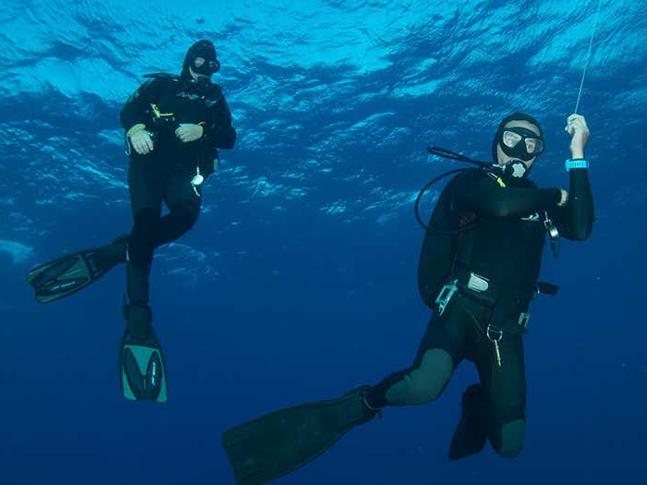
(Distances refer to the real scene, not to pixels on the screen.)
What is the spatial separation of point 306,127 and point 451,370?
1410 centimetres

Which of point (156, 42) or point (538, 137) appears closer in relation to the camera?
point (538, 137)

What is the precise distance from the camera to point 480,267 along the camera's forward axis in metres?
4.77

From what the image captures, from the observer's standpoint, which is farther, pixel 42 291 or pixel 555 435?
pixel 555 435

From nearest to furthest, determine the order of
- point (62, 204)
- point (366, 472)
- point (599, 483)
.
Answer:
point (62, 204), point (599, 483), point (366, 472)

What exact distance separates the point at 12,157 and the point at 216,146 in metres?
14.9

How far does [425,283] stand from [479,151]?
16881 millimetres

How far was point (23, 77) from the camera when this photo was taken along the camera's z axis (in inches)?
547

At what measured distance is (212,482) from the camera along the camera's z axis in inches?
2589

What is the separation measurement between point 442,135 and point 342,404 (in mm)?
15895

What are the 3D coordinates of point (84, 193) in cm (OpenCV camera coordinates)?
(-1031, -213, 2121)

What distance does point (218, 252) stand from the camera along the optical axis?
1181 inches

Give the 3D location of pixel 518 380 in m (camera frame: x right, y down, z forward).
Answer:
(1.86, 1.32, 4.65)

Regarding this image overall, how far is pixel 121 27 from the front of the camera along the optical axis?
480 inches

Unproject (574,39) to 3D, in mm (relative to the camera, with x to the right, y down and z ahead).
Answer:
(7309, -5898, 14120)

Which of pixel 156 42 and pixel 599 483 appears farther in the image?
pixel 599 483

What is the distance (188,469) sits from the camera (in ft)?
252

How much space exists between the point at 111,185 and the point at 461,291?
62.5 feet

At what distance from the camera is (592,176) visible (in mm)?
25015

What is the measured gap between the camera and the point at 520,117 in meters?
5.20

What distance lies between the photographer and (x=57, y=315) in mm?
42606

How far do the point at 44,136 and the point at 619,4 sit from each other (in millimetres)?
18115

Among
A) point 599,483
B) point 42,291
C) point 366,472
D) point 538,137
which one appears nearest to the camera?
point 538,137
